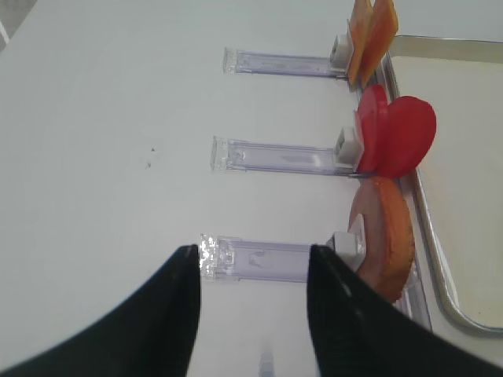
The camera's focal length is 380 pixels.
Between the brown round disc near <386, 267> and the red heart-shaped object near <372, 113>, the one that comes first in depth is the brown round disc.
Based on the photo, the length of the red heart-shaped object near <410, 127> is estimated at 7 cm.
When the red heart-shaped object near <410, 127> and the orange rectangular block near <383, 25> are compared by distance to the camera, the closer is the red heart-shaped object.
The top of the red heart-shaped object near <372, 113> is 8 cm above the work surface.
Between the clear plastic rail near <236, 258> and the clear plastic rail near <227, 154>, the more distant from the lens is the clear plastic rail near <227, 154>.
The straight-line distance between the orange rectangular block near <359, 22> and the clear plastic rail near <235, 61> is 15 cm.
